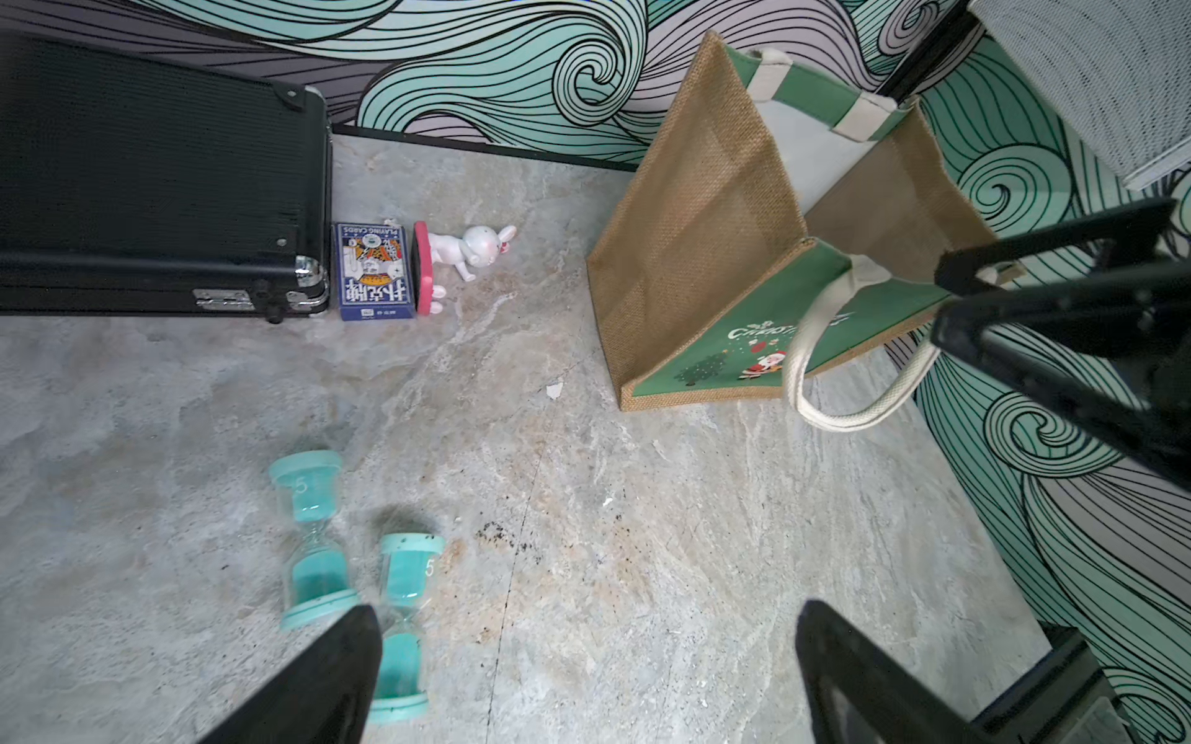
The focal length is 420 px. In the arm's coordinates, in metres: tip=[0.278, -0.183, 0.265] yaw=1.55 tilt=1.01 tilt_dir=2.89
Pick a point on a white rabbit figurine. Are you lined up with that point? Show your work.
White rabbit figurine: at (476, 248)
Spot straight below the gripper: (465, 621)
Offset right in the image ≈ -0.034 m (measured in the arm's xy plane; from this camera angle, the point appears right of the landing spot)
Offset up in the image ≈ 0.299 m
Image right, in the arm's axes = (cos(yaw), sin(yaw)) = (cos(1.55), sin(1.55)) = (0.021, 1.000)
Image up, in the arm's axes = (-sin(yaw), cos(yaw)) = (-1.000, 0.021)
Move = offset right · image right + offset up · image up = -0.034 · (0.021, 1.000) + 0.299 · (-1.000, 0.021) = (-0.300, -0.028) m
New position = tip + move = (0.278, -0.183) + (-0.300, -0.028) = (-0.022, -0.211) m
Length of the move = √((-0.300)² + (-0.028)²) = 0.301 m
Lined up (within 0.02 m)? 0.301 ≥ 0.02, so no
